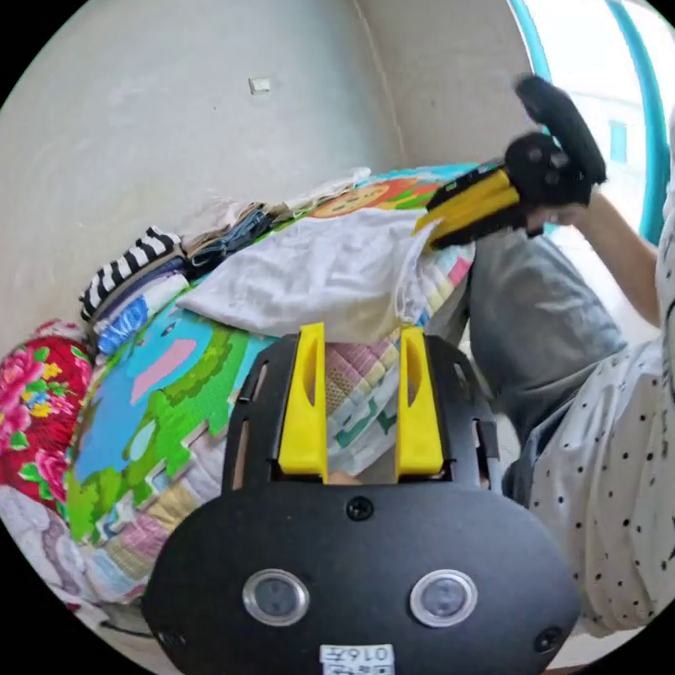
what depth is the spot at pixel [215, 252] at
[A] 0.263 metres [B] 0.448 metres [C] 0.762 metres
C
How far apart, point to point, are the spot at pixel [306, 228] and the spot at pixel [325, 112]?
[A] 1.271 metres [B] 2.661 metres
A
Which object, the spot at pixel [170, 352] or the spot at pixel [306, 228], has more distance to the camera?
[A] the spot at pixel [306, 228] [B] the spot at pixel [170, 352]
A
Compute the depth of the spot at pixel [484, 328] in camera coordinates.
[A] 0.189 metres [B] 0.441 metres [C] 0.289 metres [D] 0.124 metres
B
